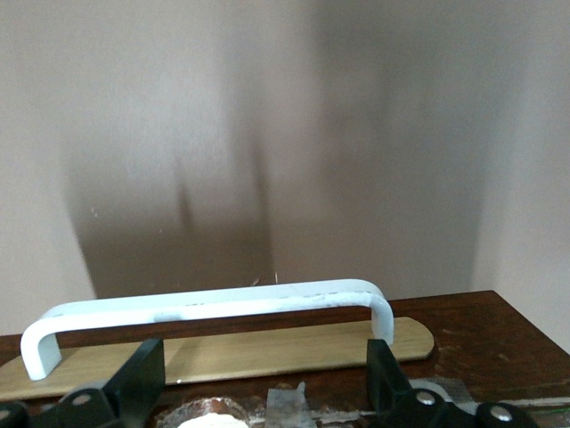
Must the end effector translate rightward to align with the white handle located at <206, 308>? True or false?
false
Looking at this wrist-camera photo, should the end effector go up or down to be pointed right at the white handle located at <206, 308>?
up
